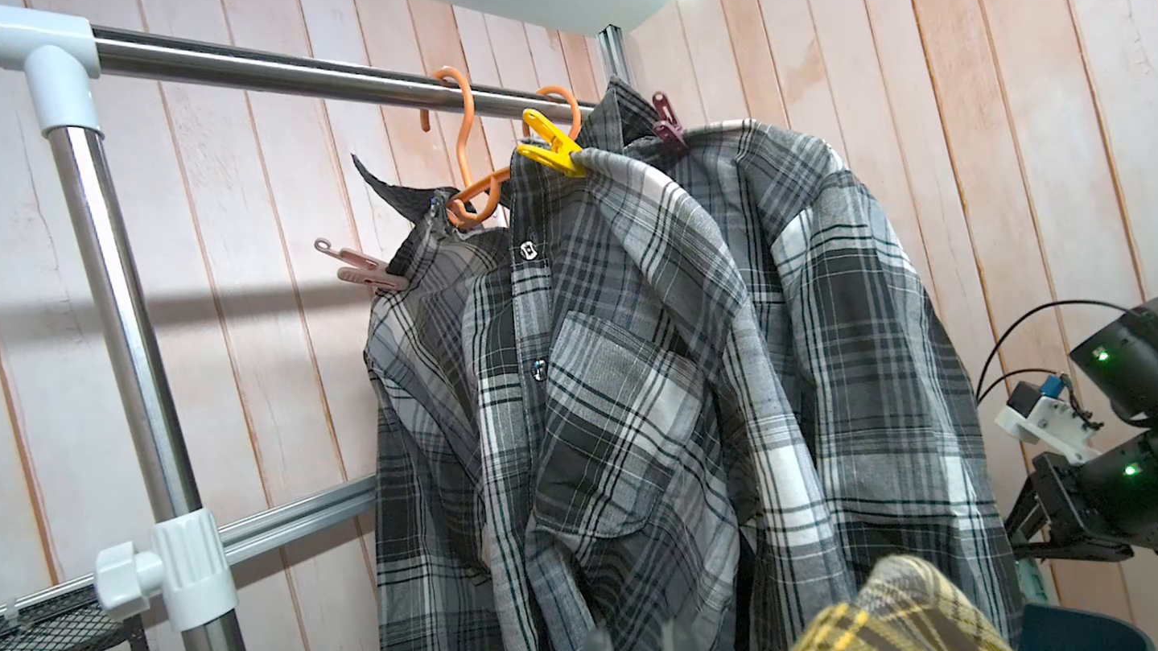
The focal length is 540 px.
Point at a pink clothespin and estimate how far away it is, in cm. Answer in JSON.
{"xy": [670, 129], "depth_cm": 39.9}
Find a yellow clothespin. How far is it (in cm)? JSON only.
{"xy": [552, 156], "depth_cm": 32.2}
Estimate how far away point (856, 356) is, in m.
0.352
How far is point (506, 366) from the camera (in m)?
0.349
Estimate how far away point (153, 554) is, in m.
0.261
